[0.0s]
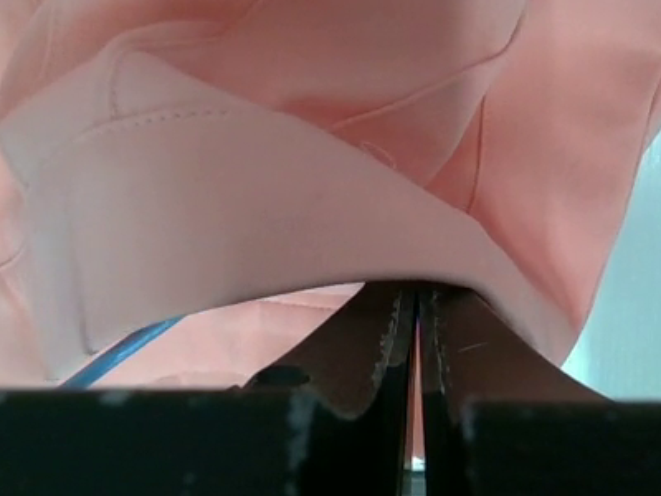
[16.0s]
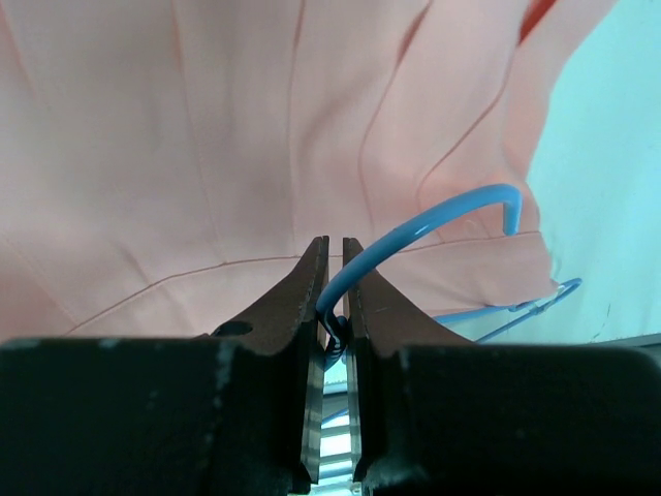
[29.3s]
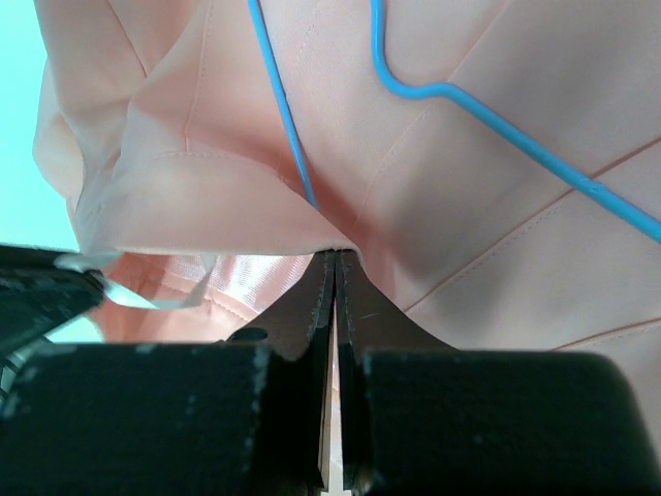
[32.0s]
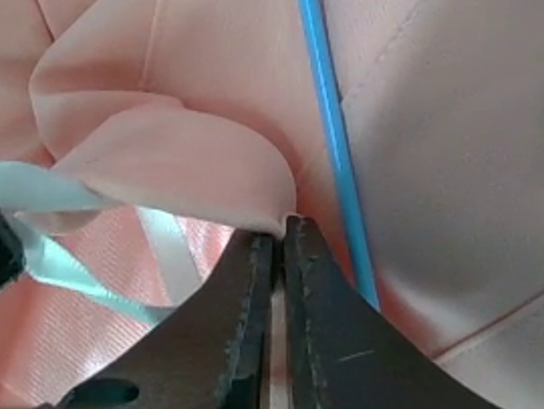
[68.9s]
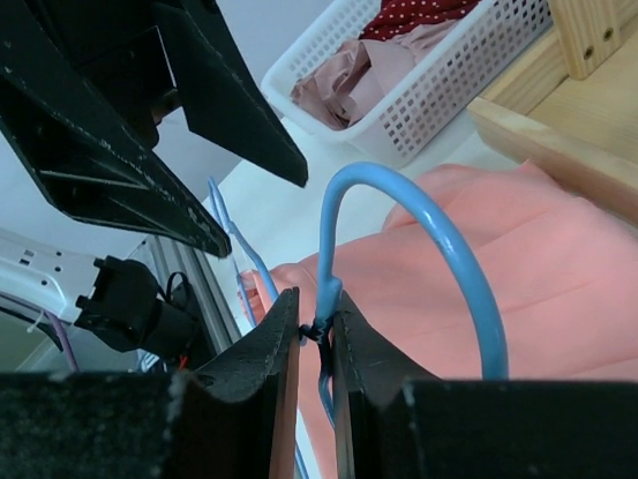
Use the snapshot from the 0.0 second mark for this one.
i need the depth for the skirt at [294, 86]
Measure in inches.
6.2 in, roughly.
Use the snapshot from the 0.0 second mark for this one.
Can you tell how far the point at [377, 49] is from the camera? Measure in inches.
The camera is 6.0 in from the point at [377, 49].
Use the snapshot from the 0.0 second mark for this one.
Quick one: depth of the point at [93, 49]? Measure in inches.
Maybe 6.4 in.
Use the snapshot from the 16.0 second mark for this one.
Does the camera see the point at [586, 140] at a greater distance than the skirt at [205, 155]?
Yep.
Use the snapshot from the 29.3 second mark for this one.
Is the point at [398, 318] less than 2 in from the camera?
Nope.
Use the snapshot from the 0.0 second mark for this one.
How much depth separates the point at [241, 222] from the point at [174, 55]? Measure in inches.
My estimate is 0.9 in.
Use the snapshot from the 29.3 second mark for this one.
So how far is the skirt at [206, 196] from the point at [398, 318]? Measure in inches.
~4.4 in
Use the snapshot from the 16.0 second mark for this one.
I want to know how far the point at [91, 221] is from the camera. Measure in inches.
7.2 in.
